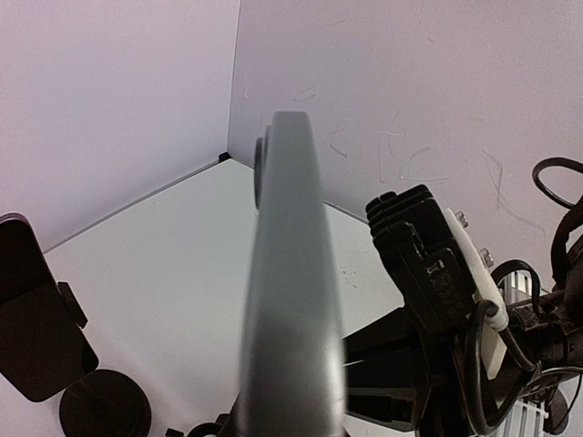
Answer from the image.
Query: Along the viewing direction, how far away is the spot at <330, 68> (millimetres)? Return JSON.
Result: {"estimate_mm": 566}
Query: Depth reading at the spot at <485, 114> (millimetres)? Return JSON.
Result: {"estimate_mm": 441}
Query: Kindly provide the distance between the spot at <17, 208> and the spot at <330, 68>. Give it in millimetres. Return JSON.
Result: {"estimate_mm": 630}
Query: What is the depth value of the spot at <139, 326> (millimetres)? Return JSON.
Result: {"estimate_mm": 367}
